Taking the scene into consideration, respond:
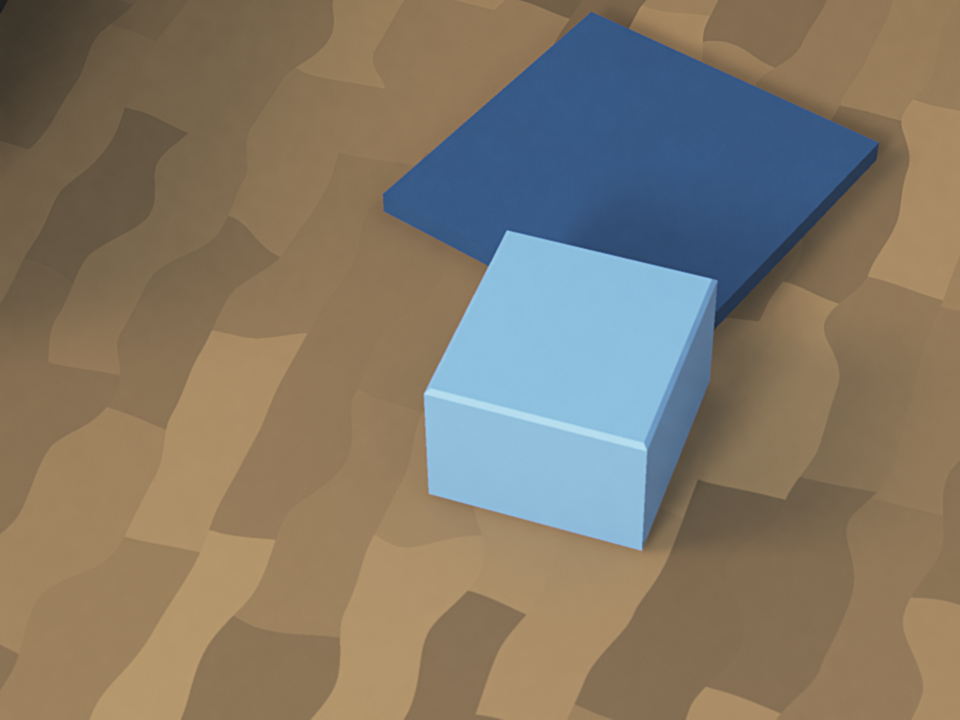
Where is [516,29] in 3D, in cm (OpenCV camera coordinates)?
(1.0, -9.0, 65.2)

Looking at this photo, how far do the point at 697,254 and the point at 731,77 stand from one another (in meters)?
0.067

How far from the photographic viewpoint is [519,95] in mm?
624

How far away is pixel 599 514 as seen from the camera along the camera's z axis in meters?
0.522

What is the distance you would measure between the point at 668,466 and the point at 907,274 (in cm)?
9.3

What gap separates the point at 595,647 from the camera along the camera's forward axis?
510mm

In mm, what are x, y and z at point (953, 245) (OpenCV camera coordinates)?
(117, -28, 592)

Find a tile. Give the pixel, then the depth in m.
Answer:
(635,164), 0.605 m

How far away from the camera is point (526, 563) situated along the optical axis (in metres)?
0.526

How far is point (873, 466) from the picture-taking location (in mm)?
543

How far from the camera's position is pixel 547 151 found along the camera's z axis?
23.98 inches

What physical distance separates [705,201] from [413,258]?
74mm

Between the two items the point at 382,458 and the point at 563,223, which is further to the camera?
the point at 563,223

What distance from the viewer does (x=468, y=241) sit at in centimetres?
58.8

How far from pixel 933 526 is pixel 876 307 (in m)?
0.068

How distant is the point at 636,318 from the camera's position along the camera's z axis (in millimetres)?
527

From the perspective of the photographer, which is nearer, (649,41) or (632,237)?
(632,237)
